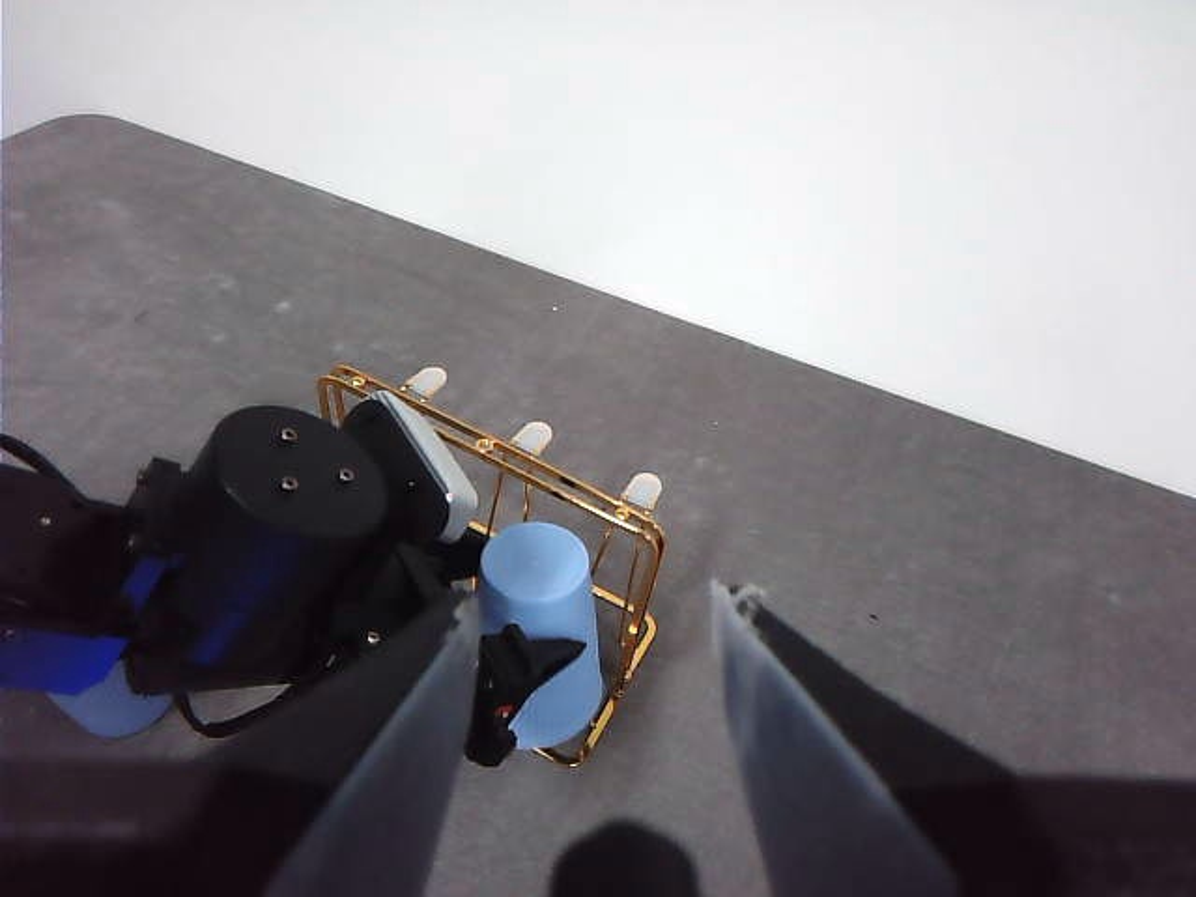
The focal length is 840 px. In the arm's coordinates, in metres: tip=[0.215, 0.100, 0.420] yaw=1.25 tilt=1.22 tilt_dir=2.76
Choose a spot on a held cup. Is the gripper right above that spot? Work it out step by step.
Held cup: pixel (542, 625)
Spot straight below the gripper: below the picture
Gap right in the picture ≈ 0.001 m
Gap up in the picture ≈ 0.126 m
Picture right, in the arm's axes = (cos(yaw), sin(yaw)) = (cos(1.25), sin(1.25)) = (0.315, 0.949)
Picture up, in the arm's axes = (-sin(yaw), cos(yaw)) = (-0.949, 0.315)
Move = gap right * picture right + gap up * picture up = 0.001 * (0.315, 0.949) + 0.126 * (-0.949, 0.315) = (-0.119, 0.041) m
New position = tip + move = (0.215, 0.100) + (-0.119, 0.041) = (0.096, 0.141) m
Distance to move = sqrt((-0.119)^2 + 0.041^2) = 0.126 m
Lined up (within 0.02 m)? 0.126 >= 0.02, so no
